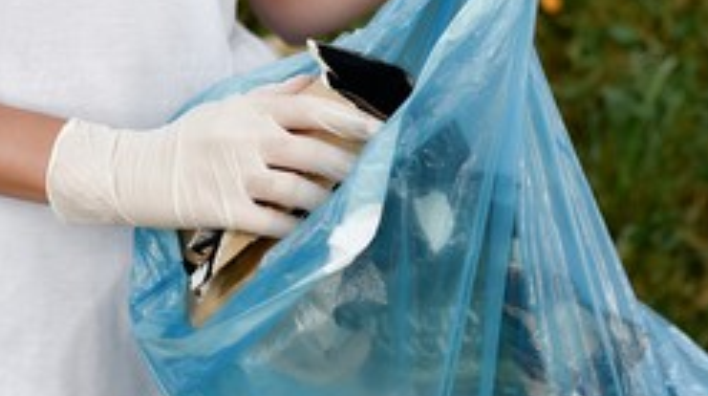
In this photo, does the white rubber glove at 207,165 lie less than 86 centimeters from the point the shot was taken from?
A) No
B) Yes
A
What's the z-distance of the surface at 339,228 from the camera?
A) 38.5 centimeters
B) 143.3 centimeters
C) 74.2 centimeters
B
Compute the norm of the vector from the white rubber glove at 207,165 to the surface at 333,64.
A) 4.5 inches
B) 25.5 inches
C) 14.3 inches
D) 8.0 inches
A
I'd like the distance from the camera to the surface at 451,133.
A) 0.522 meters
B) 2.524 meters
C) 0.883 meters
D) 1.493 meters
D
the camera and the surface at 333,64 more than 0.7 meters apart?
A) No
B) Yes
B
